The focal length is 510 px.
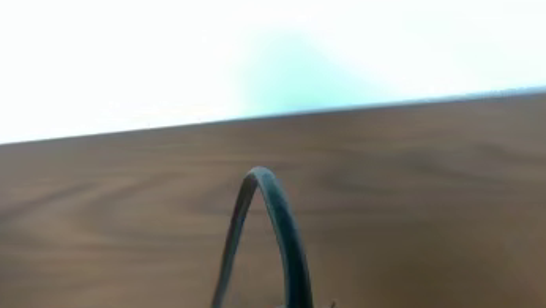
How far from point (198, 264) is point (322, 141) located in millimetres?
185

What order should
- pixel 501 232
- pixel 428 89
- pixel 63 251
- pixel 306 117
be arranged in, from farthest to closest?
pixel 306 117, pixel 428 89, pixel 63 251, pixel 501 232

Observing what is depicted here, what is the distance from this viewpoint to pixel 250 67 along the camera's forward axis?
50.7cm

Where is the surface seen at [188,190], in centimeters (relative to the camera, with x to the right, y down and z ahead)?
(-8.5, 3.7, 52.6)

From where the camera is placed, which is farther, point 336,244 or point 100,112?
point 100,112

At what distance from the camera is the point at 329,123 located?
56.3cm

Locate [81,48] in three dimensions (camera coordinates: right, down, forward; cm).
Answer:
(-17.7, -9.7, 48.7)

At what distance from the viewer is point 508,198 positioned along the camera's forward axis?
0.485 meters

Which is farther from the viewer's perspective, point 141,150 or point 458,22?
point 141,150

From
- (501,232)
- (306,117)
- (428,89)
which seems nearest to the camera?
(501,232)

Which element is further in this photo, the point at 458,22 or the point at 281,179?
the point at 281,179

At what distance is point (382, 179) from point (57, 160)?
1.141 feet

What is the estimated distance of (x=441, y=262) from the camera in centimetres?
45.1

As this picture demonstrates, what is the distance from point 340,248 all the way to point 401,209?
0.242 ft

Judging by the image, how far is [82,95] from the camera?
53.6 cm

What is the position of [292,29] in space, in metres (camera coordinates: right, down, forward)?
(0.018, -0.112, 0.471)

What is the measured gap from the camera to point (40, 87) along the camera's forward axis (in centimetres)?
52.7

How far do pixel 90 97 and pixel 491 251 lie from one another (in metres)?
0.421

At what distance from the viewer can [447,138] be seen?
0.536 metres

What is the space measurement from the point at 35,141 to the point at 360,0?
38.7cm

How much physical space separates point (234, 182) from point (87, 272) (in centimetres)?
16.3

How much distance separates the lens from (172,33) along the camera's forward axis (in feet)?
1.560

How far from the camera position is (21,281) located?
0.479 meters
